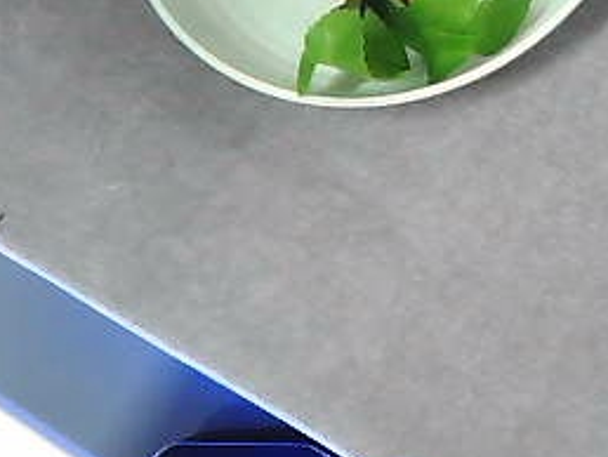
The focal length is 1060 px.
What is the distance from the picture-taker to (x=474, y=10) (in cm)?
36.0

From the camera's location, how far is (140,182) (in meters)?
0.42

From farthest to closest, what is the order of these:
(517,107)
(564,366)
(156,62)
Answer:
1. (156,62)
2. (517,107)
3. (564,366)

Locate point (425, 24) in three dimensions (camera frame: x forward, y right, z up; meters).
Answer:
(0.369, 0.042, 0.070)

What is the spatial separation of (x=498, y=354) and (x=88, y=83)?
0.649 ft

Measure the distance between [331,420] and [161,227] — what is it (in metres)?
0.10

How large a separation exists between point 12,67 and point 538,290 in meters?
0.23

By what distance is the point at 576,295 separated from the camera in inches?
14.29

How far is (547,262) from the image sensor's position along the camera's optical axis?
369 mm

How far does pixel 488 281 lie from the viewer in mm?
374

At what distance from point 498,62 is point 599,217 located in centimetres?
6.5

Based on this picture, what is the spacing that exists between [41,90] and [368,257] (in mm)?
154

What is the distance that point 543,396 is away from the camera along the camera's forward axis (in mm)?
358

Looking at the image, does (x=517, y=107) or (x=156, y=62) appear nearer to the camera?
(x=517, y=107)

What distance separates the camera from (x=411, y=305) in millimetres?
380

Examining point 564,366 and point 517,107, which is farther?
point 517,107

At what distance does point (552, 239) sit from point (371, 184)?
2.79 inches

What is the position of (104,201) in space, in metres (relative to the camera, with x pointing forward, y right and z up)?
(0.426, -0.077, 0.010)

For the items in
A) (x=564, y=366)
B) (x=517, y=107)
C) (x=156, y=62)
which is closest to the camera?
(x=564, y=366)

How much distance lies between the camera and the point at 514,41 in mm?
367

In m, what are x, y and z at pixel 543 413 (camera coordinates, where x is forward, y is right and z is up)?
(0.356, 0.082, -0.064)

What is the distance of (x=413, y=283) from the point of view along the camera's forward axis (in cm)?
38.2
